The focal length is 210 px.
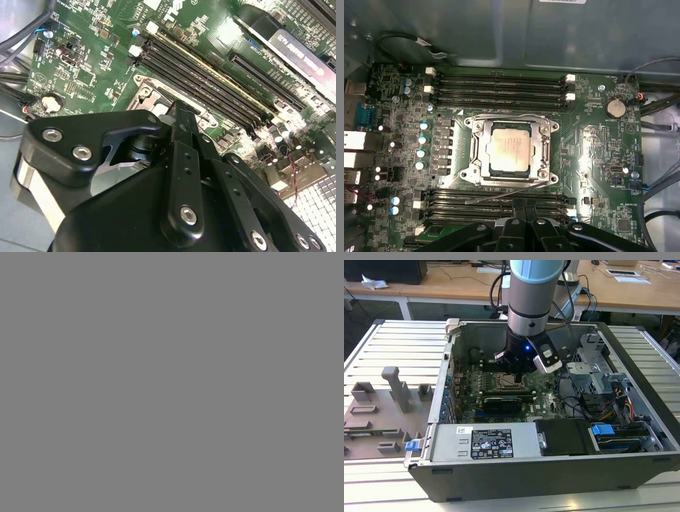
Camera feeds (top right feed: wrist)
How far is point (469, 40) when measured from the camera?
18.9 cm

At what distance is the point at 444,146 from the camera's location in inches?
8.66

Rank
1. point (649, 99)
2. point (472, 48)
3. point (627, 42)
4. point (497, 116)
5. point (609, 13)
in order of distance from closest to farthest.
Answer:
1. point (609, 13)
2. point (627, 42)
3. point (472, 48)
4. point (497, 116)
5. point (649, 99)

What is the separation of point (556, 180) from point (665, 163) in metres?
0.133

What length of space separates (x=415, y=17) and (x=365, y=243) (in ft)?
0.720

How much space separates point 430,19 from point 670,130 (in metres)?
0.277

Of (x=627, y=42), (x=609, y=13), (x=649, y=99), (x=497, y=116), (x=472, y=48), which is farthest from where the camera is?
(x=649, y=99)

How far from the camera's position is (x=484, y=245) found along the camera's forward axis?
0.103 metres

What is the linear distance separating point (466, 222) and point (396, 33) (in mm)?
185

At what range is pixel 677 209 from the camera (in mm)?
229

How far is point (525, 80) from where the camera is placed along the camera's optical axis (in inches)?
9.05

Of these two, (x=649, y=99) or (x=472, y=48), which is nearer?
(x=472, y=48)

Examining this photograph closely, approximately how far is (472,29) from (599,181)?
19.2 centimetres

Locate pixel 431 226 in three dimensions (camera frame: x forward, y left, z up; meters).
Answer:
(0.199, 0.077, -0.095)

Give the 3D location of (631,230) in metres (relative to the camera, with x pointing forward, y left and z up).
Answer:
(0.213, -0.125, -0.106)

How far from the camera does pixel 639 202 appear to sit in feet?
0.674

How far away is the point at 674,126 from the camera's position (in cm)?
24.0

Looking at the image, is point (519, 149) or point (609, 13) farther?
point (519, 149)

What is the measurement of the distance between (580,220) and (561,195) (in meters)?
0.031

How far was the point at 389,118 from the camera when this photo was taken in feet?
0.738

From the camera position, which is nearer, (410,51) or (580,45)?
(580,45)

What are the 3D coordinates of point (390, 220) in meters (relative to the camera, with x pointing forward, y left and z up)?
(0.210, 0.122, -0.094)

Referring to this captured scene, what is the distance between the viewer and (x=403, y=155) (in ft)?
0.720
